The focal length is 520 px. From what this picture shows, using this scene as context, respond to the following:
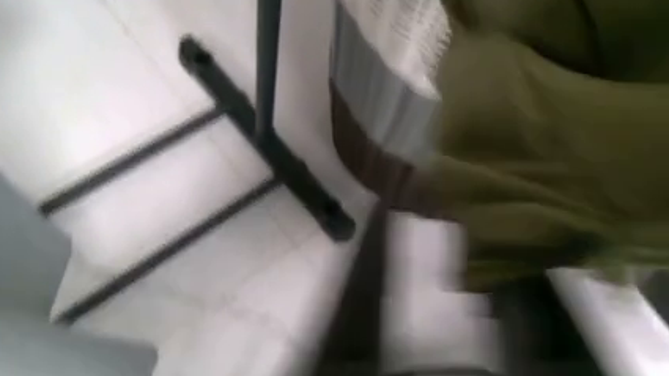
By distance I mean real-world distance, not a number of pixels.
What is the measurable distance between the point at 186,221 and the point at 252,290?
0.137 meters

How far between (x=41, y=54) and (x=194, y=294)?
442 mm

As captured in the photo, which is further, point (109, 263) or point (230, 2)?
point (230, 2)

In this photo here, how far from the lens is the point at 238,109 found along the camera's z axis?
2.632 feet

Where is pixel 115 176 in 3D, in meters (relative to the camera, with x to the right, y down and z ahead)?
(-0.305, -0.014, 0.758)

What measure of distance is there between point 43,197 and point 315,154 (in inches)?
14.94

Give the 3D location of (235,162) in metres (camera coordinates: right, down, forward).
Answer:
(-0.146, -0.037, 0.795)

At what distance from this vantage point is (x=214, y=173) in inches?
30.82

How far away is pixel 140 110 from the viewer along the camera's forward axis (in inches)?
31.92

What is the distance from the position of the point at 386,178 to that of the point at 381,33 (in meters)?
0.273

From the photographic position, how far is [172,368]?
66.7 centimetres

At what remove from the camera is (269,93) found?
2.200 ft

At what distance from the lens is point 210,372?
2.202ft

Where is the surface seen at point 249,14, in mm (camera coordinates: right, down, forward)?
(-142, -296, 914)

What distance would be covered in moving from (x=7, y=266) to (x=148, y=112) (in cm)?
45.7

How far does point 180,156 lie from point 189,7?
0.284 meters

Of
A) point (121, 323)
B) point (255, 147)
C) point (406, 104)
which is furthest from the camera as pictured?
point (255, 147)

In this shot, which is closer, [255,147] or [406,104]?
[406,104]

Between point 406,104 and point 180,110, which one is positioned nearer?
point 406,104

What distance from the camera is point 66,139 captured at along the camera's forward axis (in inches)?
30.58

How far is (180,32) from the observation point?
88.0 centimetres

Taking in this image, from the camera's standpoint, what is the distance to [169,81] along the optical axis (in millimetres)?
840

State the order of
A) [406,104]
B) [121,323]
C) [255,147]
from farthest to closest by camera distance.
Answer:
[255,147], [121,323], [406,104]
